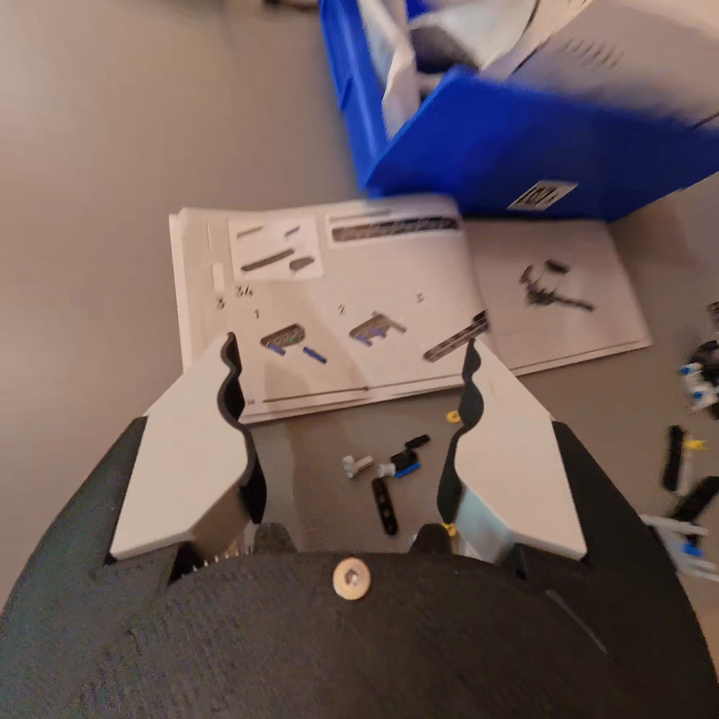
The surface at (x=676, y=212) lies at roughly 360 mm from the camera.
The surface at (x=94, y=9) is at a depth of 199 mm.
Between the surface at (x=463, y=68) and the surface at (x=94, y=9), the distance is 236 mm.
